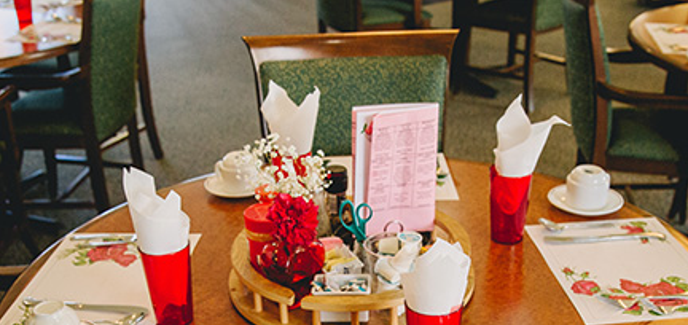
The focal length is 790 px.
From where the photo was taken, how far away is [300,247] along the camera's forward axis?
1.17 m

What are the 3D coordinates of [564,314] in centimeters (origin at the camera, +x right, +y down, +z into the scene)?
(34, 23, 122)

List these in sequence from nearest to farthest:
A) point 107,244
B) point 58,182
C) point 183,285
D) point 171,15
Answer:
point 183,285
point 107,244
point 58,182
point 171,15

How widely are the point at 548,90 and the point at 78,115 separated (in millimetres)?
2471

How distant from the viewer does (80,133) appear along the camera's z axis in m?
2.68

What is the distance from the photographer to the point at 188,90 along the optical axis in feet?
14.3

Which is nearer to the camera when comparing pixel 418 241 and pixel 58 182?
pixel 418 241

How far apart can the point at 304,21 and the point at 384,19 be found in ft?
5.89

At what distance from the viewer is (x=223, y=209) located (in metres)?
1.58

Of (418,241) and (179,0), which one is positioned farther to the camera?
(179,0)

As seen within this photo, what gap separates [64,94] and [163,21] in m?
2.92

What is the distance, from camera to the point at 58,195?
3154 mm

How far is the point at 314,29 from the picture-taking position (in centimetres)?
535

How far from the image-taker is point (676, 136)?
2.46 m

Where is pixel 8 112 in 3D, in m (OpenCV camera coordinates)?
(-1.02, -0.15, 2.44)

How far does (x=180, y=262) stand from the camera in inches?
45.6

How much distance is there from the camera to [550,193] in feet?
5.15

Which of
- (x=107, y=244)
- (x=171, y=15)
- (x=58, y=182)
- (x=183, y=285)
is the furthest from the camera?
(x=171, y=15)

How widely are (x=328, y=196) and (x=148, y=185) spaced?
1.02 ft

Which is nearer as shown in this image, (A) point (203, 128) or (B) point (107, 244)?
(B) point (107, 244)

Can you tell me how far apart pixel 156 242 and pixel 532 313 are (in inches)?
22.7

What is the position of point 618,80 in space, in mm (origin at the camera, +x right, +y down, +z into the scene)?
(1478, -440, 4259)

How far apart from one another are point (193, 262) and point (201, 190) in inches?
11.8
